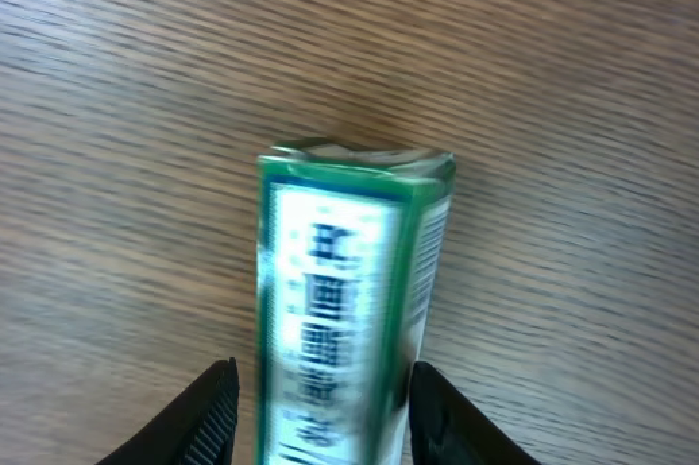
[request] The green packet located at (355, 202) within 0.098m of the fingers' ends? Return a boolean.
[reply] True
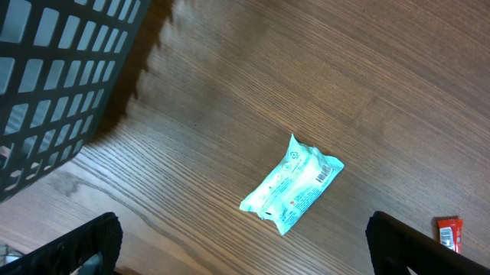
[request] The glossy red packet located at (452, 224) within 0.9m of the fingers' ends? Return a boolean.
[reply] True
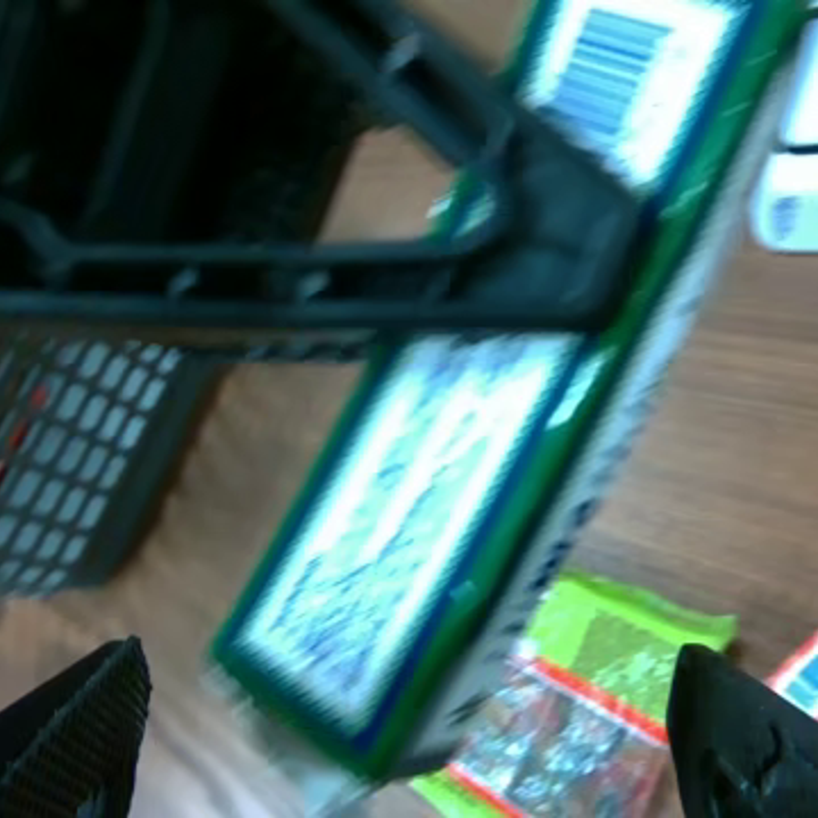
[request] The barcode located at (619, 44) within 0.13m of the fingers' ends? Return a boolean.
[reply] True
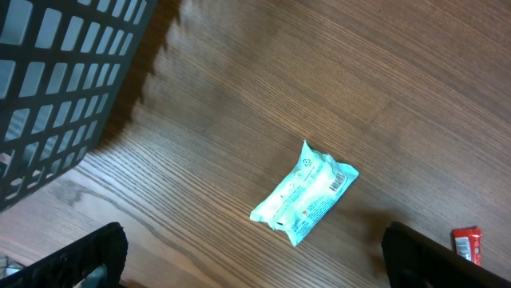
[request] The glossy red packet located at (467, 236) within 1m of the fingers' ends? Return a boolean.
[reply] True
